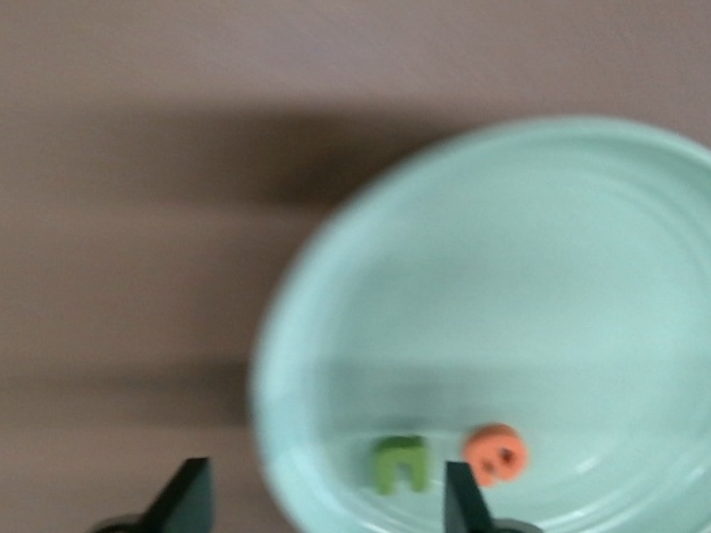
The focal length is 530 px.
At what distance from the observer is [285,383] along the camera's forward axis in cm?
19.0

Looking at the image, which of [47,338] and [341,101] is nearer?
[341,101]

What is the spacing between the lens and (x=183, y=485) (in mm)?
135

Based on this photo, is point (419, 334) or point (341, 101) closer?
point (341, 101)

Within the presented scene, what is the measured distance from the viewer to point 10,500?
0.737 ft

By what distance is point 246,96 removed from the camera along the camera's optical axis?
6.98 inches

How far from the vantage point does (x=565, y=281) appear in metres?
0.195

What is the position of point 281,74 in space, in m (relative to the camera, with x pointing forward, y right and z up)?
(0.175, -0.024, 0.063)

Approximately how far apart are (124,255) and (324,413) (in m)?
0.095

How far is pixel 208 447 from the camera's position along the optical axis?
0.717ft

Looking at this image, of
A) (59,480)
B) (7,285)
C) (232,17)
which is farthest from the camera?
(59,480)

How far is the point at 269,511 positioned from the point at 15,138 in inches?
6.96

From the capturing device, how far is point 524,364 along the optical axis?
0.674 feet

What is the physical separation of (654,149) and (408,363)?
0.112m

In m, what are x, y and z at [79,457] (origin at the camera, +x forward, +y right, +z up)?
(0.219, -0.116, -0.080)

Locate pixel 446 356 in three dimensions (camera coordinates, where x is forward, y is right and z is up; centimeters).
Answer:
(20.4, 3.6, -3.5)

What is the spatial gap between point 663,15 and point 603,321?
0.349ft

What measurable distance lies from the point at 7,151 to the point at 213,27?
0.269 ft

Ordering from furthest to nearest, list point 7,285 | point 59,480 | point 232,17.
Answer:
1. point 59,480
2. point 7,285
3. point 232,17

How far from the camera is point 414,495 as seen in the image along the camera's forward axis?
220 millimetres

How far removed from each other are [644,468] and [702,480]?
2.2cm

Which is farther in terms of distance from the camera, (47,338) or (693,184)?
(47,338)

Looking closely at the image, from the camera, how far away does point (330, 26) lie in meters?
0.171
